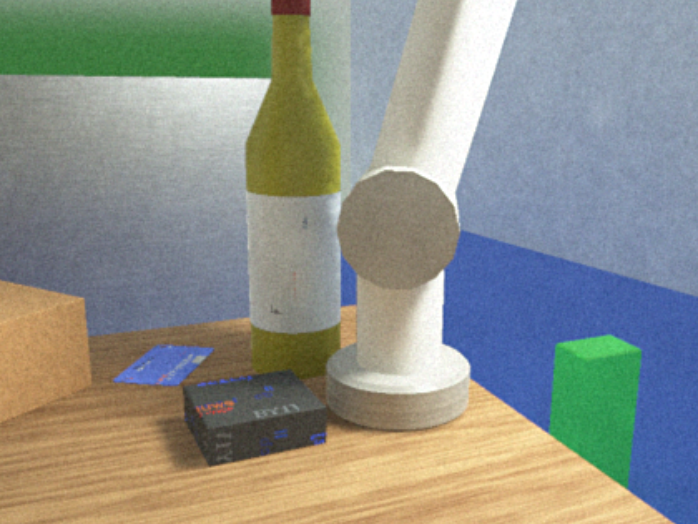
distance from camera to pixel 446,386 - 551 millimeters.
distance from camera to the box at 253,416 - 515 millimeters.
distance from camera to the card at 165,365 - 678 millimeters.
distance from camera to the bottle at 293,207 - 612 millimeters.
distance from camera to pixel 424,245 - 523 millimeters.
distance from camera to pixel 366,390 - 547 millimeters.
